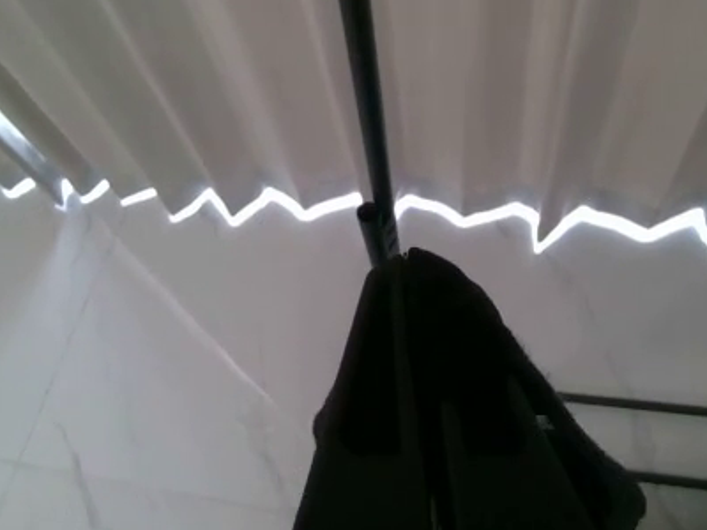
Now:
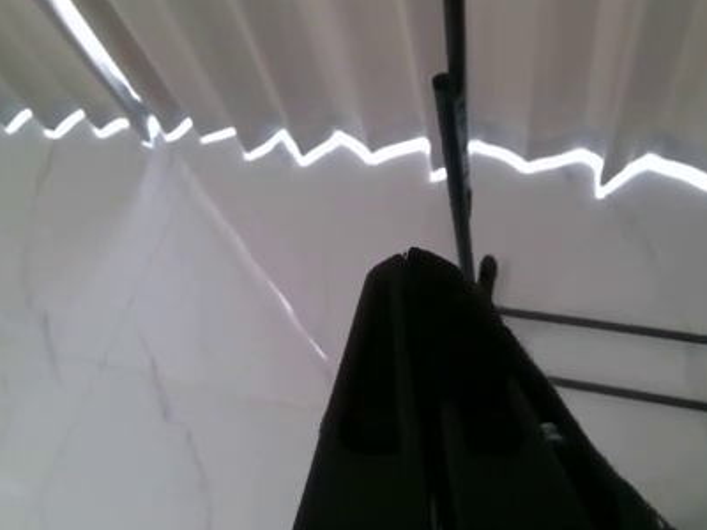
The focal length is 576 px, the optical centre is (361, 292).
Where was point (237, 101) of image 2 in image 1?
[156, 162]
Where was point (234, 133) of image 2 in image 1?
[155, 194]
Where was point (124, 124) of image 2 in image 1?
[32, 186]
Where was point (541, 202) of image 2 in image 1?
[479, 261]
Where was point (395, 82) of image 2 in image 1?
[321, 145]
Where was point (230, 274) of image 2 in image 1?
[156, 353]
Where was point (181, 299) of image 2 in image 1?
[103, 383]
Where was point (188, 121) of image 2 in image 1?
[104, 182]
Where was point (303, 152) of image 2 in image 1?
[232, 212]
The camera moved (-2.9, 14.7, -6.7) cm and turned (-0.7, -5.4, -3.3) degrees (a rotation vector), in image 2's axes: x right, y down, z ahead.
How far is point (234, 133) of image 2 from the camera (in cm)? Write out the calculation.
In image 1: (155, 194)
Lens distortion: small
Without the rotation = (155, 194) rotated by (0.7, 5.4, 3.3) degrees = (220, 180)
Parallax in y = 180 - 133 = 47 px
Pixels from centre = 180 - 292 = -112 px
Depth = (focal length × move down - pixels from centre × move ahead) / parallax = (576 × 14.7 - (-112) × (-6.7)) / 47 = (8467.2 - 750.4) / 47 = 7716.8 / 47 = 164.2 cm
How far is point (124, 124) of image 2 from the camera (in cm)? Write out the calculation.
In image 1: (32, 186)
Lens distortion: small
Without the rotation = (32, 186) rotated by (0.7, 5.4, 3.3) degrees = (106, 167)
Parallax in y = 167 - 124 = 43 px
Pixels from centre = 167 - 292 = -125 px
Depth = (focal length × move down - pixels from centre × move ahead) / parallax = (576 × 14.7 - (-125) × (-6.7)) / 43 = (8467.2 - 837.5) / 43 = 7629.7 / 43 = 177.4 cm
